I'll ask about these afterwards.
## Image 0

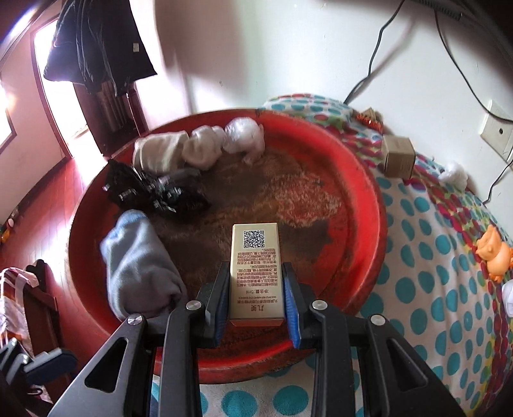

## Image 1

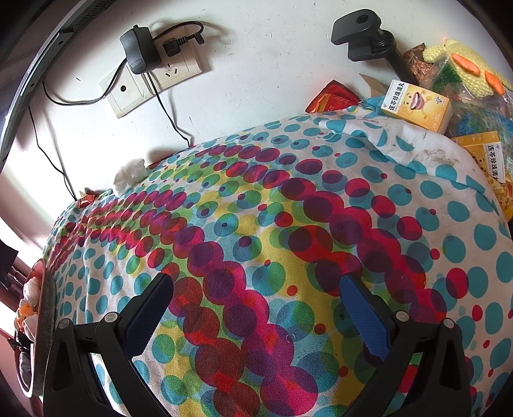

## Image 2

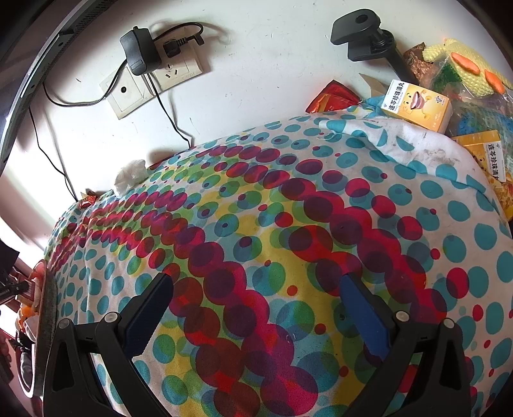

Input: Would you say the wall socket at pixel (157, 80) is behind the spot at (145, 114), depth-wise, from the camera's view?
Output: no
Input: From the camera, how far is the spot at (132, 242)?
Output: 20.9 centimeters
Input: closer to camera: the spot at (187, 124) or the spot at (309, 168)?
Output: the spot at (309, 168)
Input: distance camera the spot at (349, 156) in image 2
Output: 18.7 centimeters
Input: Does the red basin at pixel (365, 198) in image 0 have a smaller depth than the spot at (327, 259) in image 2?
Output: no
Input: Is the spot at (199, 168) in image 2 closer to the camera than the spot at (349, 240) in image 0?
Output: no
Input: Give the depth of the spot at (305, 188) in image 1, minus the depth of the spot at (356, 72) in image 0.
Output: -10.9 centimeters
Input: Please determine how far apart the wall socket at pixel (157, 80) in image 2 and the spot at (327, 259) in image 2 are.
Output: 32.2 centimeters
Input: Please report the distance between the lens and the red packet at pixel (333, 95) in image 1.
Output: 24.4 centimeters
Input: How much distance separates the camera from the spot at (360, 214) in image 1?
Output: 14.0 centimeters
